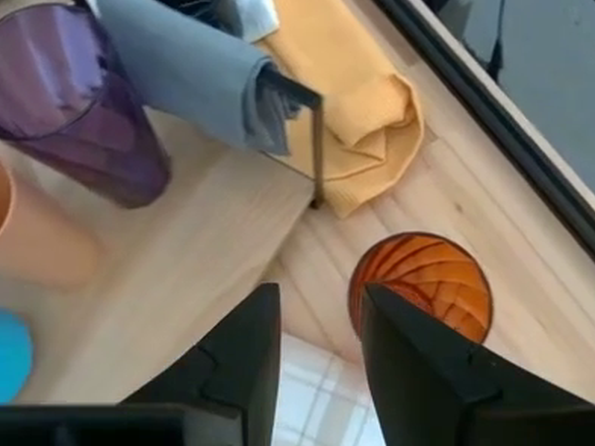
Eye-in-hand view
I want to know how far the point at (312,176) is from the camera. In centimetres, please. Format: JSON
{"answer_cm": 41.3}
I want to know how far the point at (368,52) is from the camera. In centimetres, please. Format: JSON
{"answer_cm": 47.3}
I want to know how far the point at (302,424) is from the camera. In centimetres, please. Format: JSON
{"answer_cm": 37.5}
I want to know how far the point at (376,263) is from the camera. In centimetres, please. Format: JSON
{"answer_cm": 34.2}
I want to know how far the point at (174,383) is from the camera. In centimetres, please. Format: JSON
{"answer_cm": 6.3}
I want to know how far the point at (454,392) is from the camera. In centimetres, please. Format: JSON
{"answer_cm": 6.2}
